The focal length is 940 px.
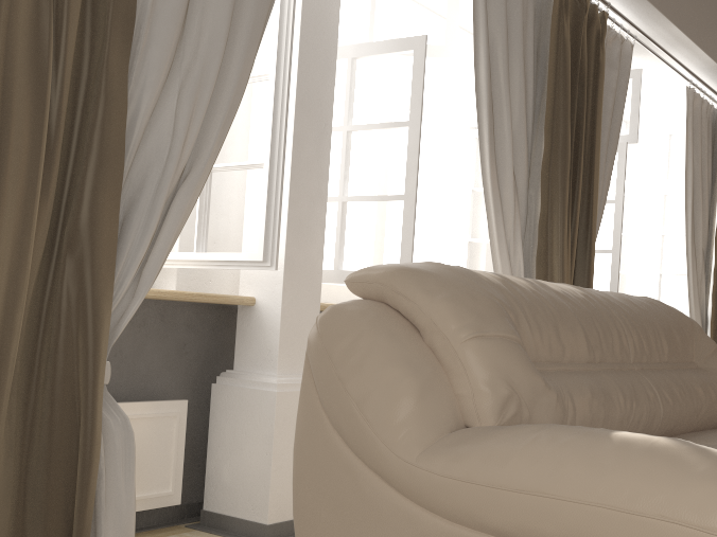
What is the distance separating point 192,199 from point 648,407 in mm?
1335

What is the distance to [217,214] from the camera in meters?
3.44

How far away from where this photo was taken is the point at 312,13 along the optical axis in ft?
10.7

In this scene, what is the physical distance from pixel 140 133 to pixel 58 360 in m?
0.57

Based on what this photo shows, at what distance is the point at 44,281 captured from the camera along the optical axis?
2.10 m

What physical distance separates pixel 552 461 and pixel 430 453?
0.87ft

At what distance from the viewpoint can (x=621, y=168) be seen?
5.01 m

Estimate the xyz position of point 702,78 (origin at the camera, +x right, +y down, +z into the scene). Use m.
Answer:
(2.04, -1.13, 5.48)

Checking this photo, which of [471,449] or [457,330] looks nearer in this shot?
[471,449]

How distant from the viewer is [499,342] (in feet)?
6.61

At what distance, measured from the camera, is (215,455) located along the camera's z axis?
3.23 meters

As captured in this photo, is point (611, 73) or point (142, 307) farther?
point (611, 73)

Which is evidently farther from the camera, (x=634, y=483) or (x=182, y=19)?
(x=182, y=19)

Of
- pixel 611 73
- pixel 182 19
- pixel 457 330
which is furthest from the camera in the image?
pixel 611 73

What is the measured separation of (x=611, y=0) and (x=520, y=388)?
290 centimetres

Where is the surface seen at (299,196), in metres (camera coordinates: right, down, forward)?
(-0.20, -0.24, 3.23)

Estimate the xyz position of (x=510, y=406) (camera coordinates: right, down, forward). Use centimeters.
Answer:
(32, 29, 198)

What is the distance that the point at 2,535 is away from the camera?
1980mm

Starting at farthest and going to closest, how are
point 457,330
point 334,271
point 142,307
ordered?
point 334,271 > point 142,307 > point 457,330

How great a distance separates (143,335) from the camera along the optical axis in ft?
10.4

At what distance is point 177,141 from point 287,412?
1.15m

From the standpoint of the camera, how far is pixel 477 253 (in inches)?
196

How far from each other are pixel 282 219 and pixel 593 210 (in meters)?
1.53
